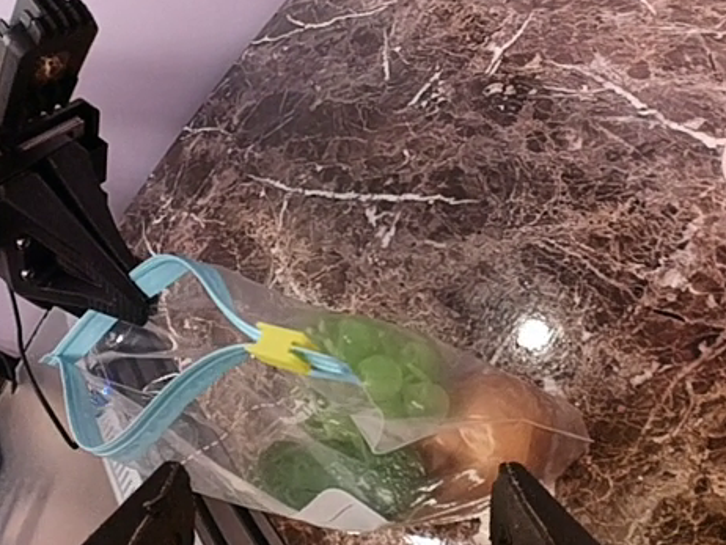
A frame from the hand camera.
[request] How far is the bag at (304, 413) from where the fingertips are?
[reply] Around 8 cm to the bag at (304, 413).
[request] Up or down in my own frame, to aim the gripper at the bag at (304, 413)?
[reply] Go down.
